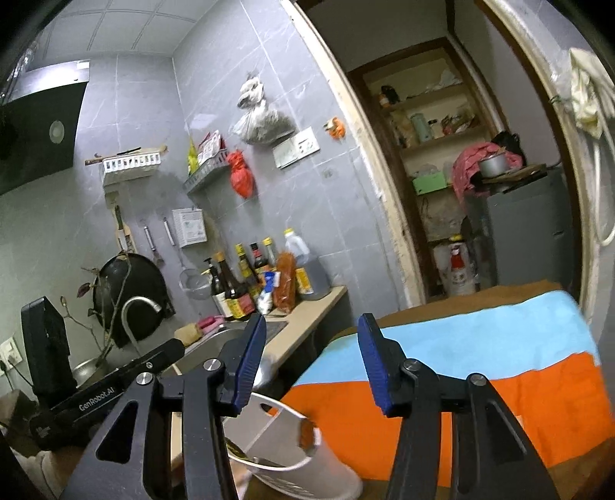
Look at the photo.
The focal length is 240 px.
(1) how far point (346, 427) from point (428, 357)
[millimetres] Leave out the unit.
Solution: 168
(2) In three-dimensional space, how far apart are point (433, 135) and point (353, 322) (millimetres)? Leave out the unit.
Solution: 1610
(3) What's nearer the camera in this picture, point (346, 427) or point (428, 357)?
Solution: point (346, 427)
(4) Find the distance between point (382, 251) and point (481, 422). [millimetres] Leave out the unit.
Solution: 710
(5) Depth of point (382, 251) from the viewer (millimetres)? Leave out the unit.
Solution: 727
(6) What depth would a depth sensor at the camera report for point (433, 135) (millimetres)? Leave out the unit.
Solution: 1511
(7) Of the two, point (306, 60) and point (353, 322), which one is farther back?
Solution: point (353, 322)
